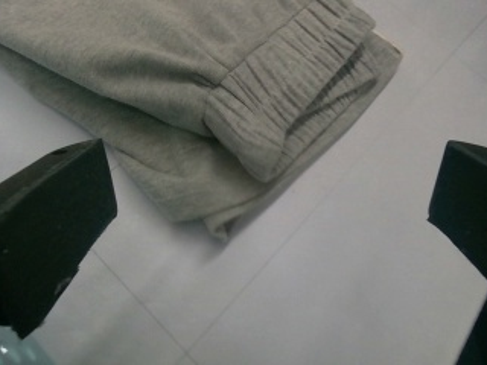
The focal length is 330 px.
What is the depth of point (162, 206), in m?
0.158
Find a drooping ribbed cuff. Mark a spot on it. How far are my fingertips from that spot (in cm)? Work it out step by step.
Where the fingertips would meet: pixel (262, 168), depth ≈ 10.8 cm
Drooping ribbed cuff: pixel (277, 99), depth ≈ 17.3 cm
Ahead = object depth − fingertip depth = 17.3 − 10.8 = 6.5 cm
Right of the fingertips ≈ 1.1 cm
Down from the fingertips ≈ -3.9 cm
Total distance = √(ahead² + right² + down²) = √(6.5² + 1.1² + (-3.9)²) = 7.7 cm
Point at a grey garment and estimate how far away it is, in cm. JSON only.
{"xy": [219, 87], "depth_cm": 15.6}
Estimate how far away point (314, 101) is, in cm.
19.4
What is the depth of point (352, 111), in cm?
21.7
